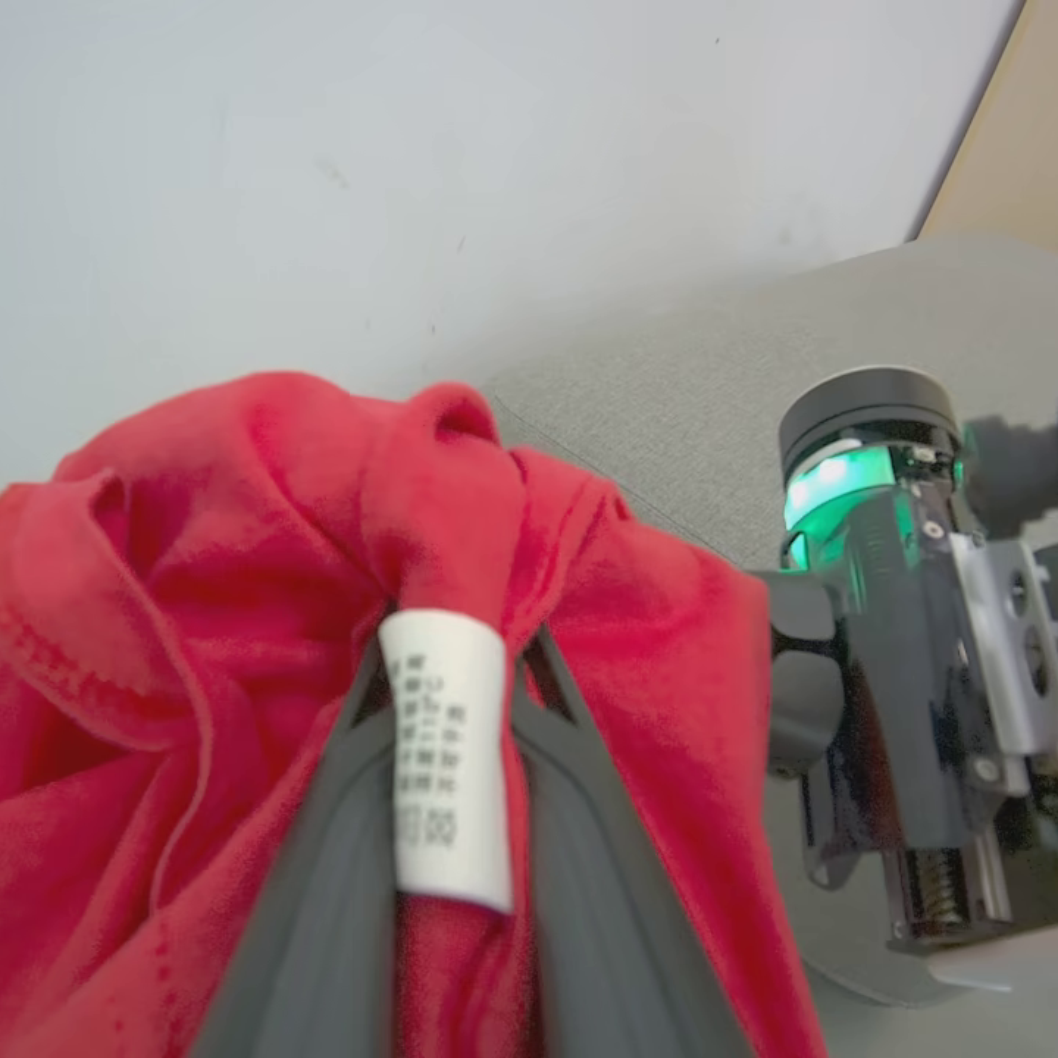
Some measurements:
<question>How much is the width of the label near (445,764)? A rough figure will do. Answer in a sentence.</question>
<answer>The span of the label near (445,764) from edge to edge is 11 mm.</answer>
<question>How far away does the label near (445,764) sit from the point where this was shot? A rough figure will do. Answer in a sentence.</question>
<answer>The camera's distance to the label near (445,764) comes out to 74 mm.</answer>
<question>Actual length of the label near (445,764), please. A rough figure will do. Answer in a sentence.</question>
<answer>Along its longest axis, the label near (445,764) measures 30 mm.</answer>
